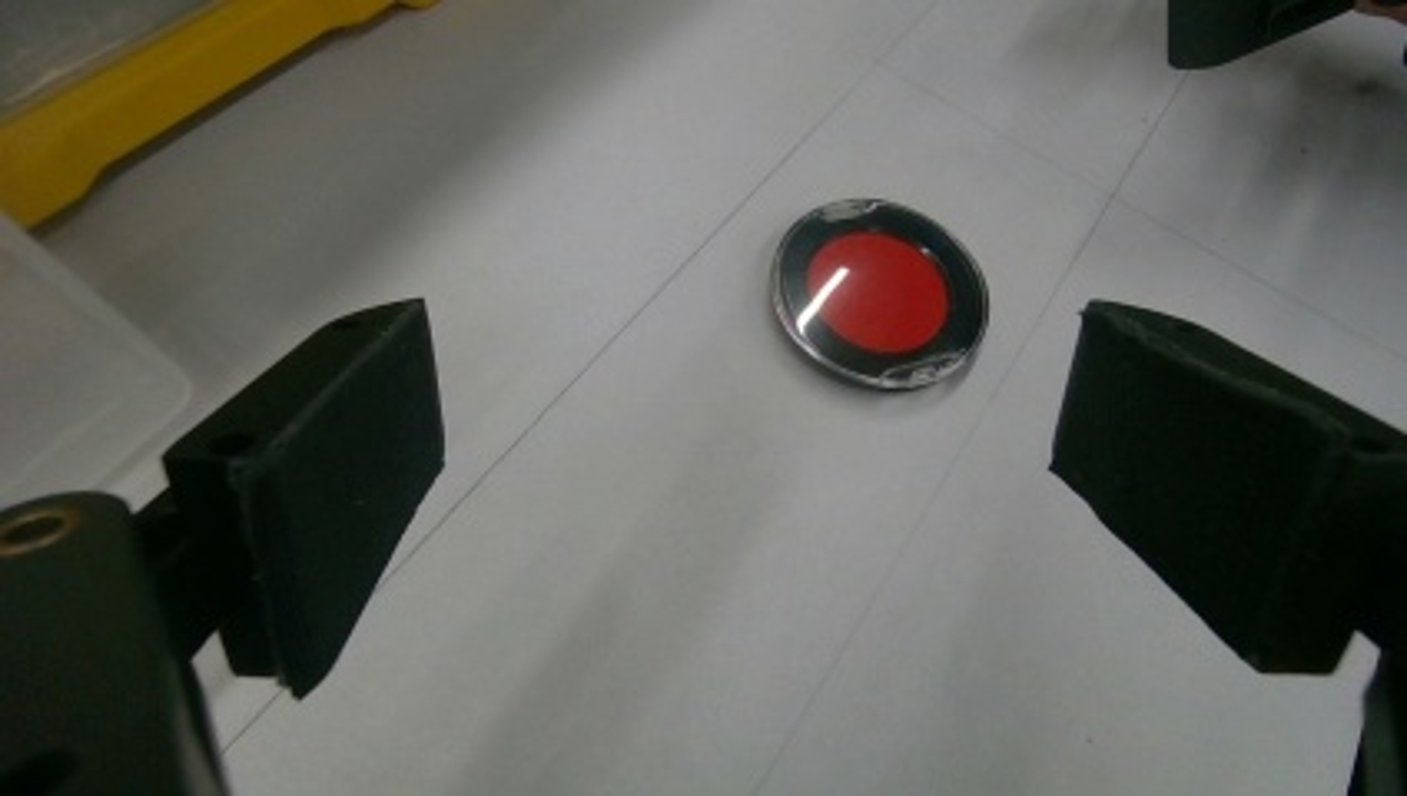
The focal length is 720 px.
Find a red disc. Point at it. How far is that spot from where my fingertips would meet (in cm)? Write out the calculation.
Where the fingertips would meet: at (735, 367), depth ≈ 10.8 cm
Red disc: at (881, 306), depth ≈ 20.0 cm
Ahead = object depth - fingertip depth = 20.0 - 10.8 = 9.2 cm
Right of the fingertips ≈ 4.5 cm
Down from the fingertips ≈ -2.1 cm
Distance = sqrt(ahead^2 + right^2 + down^2) = sqrt(9.2^2 + 4.5^2 + (-2.1)^2) = 10.5 cm
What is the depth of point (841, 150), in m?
0.236
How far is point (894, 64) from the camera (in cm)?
25.8
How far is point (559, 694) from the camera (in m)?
0.156
